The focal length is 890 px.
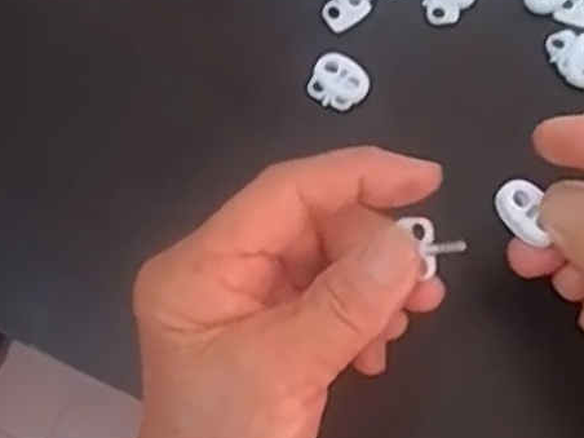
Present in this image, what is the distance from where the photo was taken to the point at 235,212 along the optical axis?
0.803 ft

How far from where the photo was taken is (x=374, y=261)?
10.02 inches

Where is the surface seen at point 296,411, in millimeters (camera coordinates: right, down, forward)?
(1, 50, 234)

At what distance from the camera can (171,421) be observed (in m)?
0.23

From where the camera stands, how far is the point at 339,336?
0.800 ft

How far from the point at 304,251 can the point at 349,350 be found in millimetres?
37

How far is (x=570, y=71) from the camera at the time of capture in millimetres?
337

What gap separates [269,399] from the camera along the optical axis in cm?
23.2

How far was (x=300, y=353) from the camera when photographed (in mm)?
237

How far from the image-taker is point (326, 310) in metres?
0.25

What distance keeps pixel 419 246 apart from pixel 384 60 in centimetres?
11.9

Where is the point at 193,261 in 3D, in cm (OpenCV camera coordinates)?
(-2.6, 1.1, 24.1)

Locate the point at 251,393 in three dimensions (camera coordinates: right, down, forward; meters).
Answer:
(-0.010, 0.045, 0.231)

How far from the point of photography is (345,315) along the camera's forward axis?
0.809 feet
